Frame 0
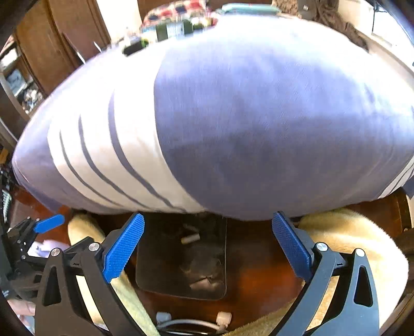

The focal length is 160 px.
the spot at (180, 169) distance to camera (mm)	144
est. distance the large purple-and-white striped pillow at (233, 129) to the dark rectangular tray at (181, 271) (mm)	500
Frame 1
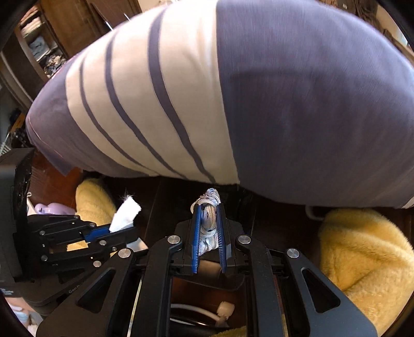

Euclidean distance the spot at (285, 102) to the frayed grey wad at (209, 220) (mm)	99
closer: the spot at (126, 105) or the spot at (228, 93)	spot at (228, 93)
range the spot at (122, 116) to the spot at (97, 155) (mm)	136
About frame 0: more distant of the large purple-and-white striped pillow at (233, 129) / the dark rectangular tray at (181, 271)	dark rectangular tray
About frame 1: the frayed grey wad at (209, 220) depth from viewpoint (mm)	116
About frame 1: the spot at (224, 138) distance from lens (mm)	135
